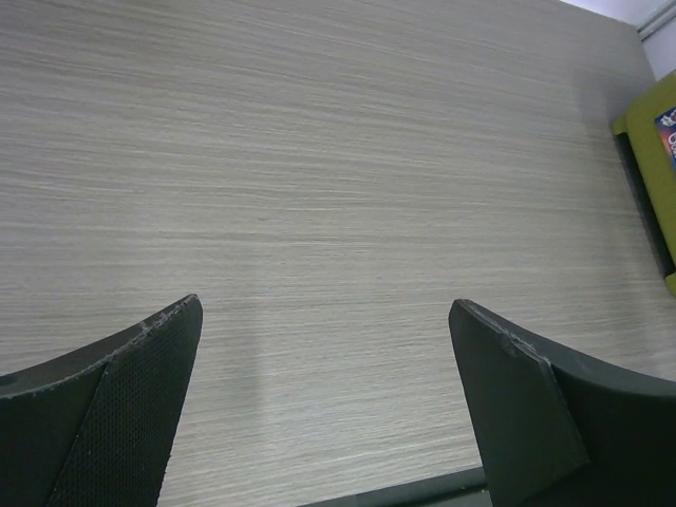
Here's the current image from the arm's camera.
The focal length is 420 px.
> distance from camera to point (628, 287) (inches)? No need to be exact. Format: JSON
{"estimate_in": 22}
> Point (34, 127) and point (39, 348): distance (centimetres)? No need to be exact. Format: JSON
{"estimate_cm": 19}
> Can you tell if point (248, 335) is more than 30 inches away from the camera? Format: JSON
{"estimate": false}
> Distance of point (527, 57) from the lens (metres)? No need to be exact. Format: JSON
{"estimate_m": 0.64}
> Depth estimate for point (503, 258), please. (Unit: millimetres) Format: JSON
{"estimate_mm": 486}
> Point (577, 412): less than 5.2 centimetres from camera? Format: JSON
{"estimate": false}
